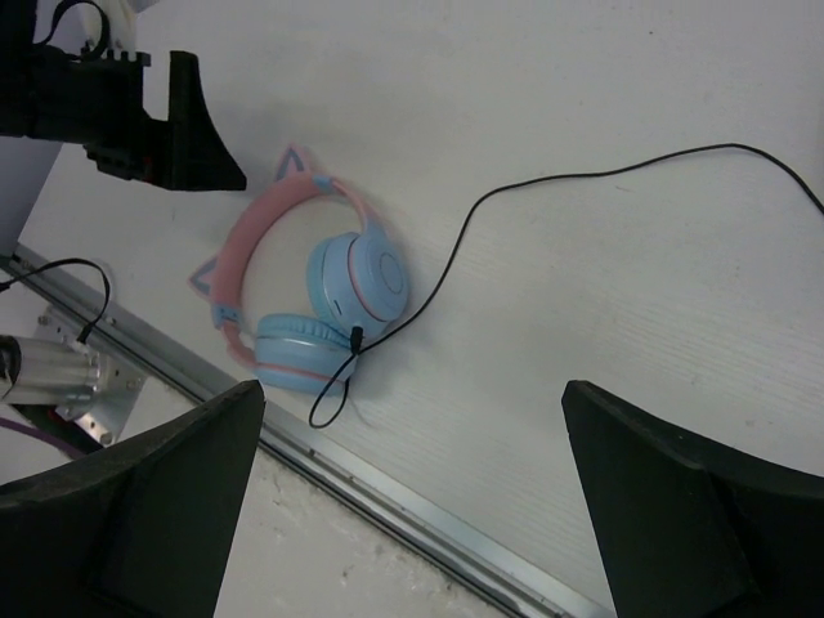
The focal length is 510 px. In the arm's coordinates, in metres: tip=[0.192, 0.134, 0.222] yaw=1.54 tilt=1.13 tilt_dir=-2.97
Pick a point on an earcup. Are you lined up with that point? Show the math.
Earcup: at (299, 350)
Spot straight below the gripper: (546, 417)
Error right in the picture ≈ -0.161 m
Error up in the picture ≈ 0.049 m
Picture right, in the arm's axes = (cos(yaw), sin(yaw)) = (cos(1.54), sin(1.54)) = (0.031, 1.000)
Picture up, in the arm's axes = (-sin(yaw), cos(yaw)) = (-1.000, 0.031)
Move = error right × picture right + error up × picture up = -0.161 × (0.031, 1.000) + 0.049 × (-1.000, 0.031) = (-0.054, -0.159) m
New position = tip + move = (0.192, 0.134) + (-0.054, -0.159) = (0.138, -0.025) m
Length of the move = √((-0.054)² + (-0.159)²) = 0.168 m
Lined up (within 0.02 m)? 0.168 ≥ 0.02, so no
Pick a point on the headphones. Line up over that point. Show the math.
Headphones: at (355, 271)
Spot straight below the gripper: (546, 417)
Error right in the picture ≈ -0.117 m
Error up in the picture ≈ 0.104 m
Picture right, in the arm's axes = (cos(yaw), sin(yaw)) = (cos(1.54), sin(1.54)) = (0.031, 1.000)
Picture up, in the arm's axes = (-sin(yaw), cos(yaw)) = (-1.000, 0.031)
Move = error right × picture right + error up × picture up = -0.117 × (0.031, 1.000) + 0.104 × (-1.000, 0.031) = (-0.108, -0.114) m
New position = tip + move = (0.192, 0.134) + (-0.108, -0.114) = (0.084, 0.020) m
Length of the move = √((-0.108)² + (-0.114)²) = 0.157 m
Lined up before the move (within 0.02 m)? 0.157 ≥ 0.02, so no
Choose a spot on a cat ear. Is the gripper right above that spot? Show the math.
Cat ear: at (292, 161)
Spot straight below the gripper: (546, 417)
Error right in the picture ≈ -0.212 m
Error up in the picture ≈ 0.240 m
Picture right, in the arm's axes = (cos(yaw), sin(yaw)) = (cos(1.54), sin(1.54)) = (0.031, 1.000)
Picture up, in the arm's axes = (-sin(yaw), cos(yaw)) = (-1.000, 0.031)
Move = error right × picture right + error up × picture up = -0.212 × (0.031, 1.000) + 0.240 × (-1.000, 0.031) = (-0.247, -0.205) m
New position = tip + move = (0.192, 0.134) + (-0.247, -0.205) = (-0.055, -0.071) m
Length of the move = √((-0.247)² + (-0.205)²) = 0.321 m
Lined up (within 0.02 m)? 0.321 ≥ 0.02, so no
